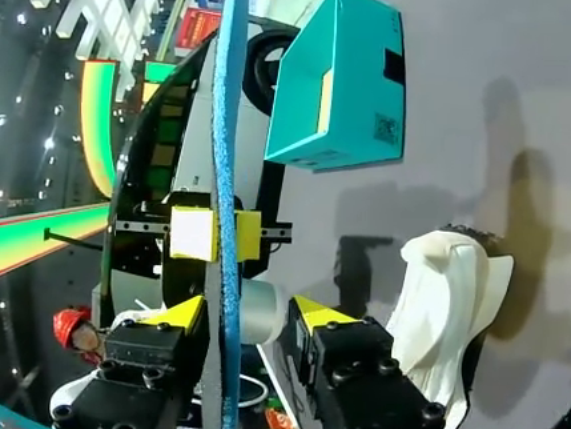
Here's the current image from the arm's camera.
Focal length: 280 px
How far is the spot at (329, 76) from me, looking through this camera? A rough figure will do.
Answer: approximately 28 in
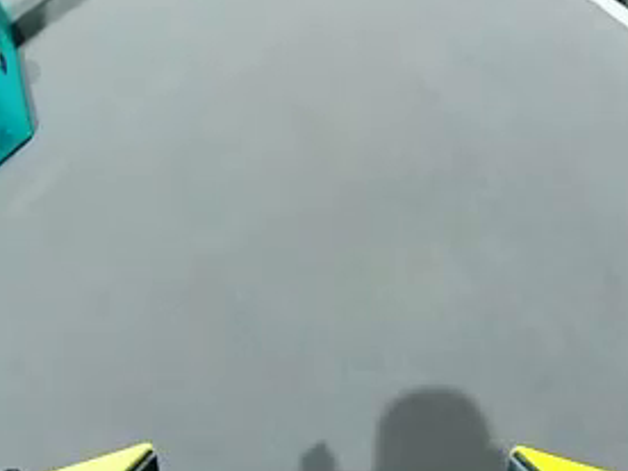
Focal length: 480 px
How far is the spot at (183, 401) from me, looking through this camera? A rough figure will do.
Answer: approximately 12 in
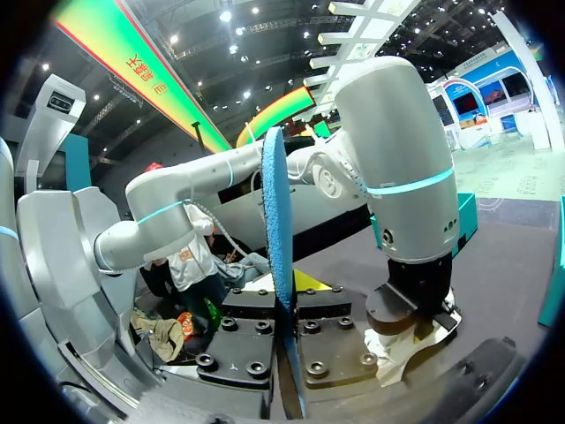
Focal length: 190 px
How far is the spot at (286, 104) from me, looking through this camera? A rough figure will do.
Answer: approximately 246 in
